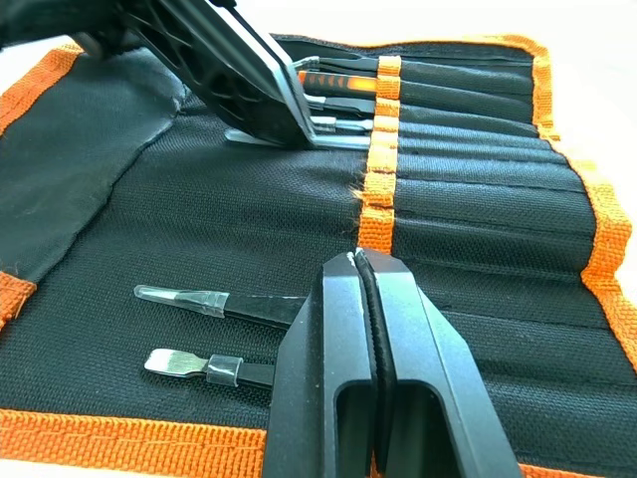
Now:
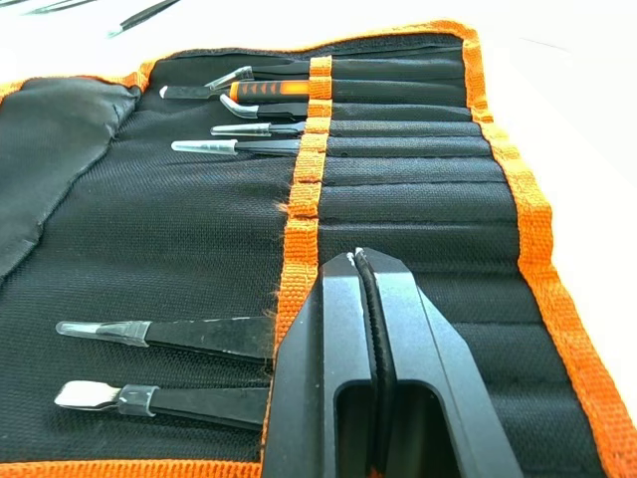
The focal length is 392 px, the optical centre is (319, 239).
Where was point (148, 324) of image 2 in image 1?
[227, 295]
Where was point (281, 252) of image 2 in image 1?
[355, 239]
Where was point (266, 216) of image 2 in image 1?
[339, 201]
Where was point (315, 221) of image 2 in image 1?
[390, 212]
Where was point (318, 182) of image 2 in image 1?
[393, 173]
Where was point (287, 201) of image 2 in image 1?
[362, 188]
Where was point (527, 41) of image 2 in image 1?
[589, 65]
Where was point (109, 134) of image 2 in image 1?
[176, 108]
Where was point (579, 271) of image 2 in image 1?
out of view
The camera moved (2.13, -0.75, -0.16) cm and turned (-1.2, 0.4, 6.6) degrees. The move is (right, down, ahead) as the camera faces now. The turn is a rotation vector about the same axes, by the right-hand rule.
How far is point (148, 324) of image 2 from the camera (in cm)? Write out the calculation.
Match in image 1: (227, 295)
Lens distortion: small
Corrected for the turn = (227, 295) rotated by (1.2, -0.4, -6.6) degrees = (231, 297)
Parallax in x = 231 - 148 = 83 px
Pixels from centre = 231 - 319 = -88 px
Depth = (focal length * move right - pixels from centre * move ahead) / parallax = (392 * 2.13 - (-88) * (-0.16)) / 83 = (834.96 - 14.08) / 83 = 820.88 / 83 = 9.9 cm
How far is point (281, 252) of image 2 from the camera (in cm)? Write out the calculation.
Match in image 1: (355, 239)
Lens distortion: small
Corrected for the turn = (355, 239) rotated by (1.2, -0.4, -6.6) degrees = (352, 227)
Parallax in x = 352 - 281 = 71 px
Pixels from centre = 352 - 319 = 33 px
Depth = (focal length * move right - pixels from centre * move ahead) / parallax = (392 * 2.13 - 33 * (-0.16)) / 71 = (834.96 - (-5.28)) / 71 = 840.24 / 71 = 11.8 cm
